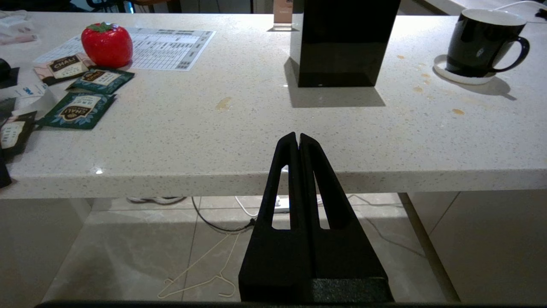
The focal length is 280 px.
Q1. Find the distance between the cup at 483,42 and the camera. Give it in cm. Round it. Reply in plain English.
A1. Around 44cm.

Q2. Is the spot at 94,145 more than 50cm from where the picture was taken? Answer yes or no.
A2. No.

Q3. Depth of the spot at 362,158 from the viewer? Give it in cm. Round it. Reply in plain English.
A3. Estimated at 34cm.

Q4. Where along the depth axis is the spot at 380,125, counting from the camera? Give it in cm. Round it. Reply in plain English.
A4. 39cm from the camera.

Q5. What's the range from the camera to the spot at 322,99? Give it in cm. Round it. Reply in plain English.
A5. Looks like 43cm.

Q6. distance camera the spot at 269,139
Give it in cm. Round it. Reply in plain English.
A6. Estimated at 36cm.

